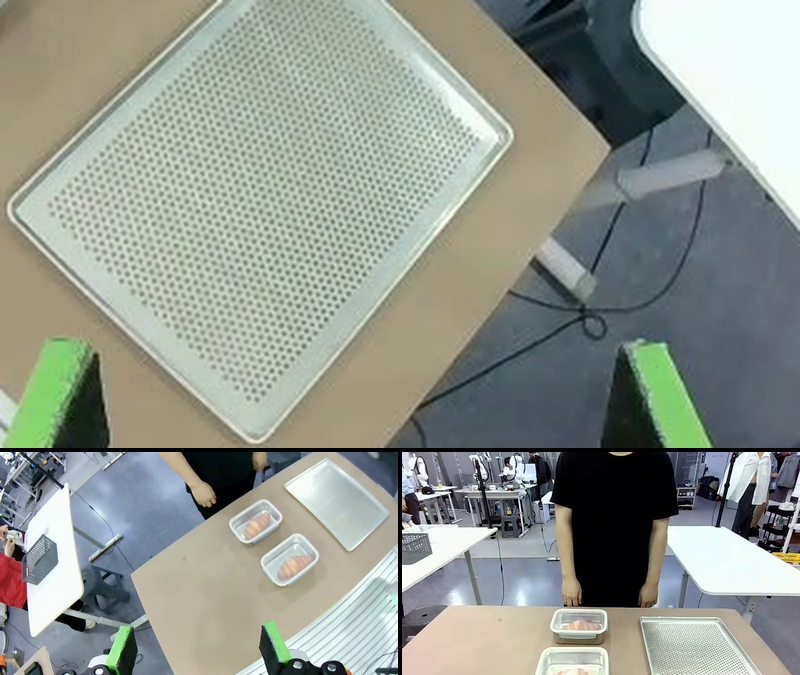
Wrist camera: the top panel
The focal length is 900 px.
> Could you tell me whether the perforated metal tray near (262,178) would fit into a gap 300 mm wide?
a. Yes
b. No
b
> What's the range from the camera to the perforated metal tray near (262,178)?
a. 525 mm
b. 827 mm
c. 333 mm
b
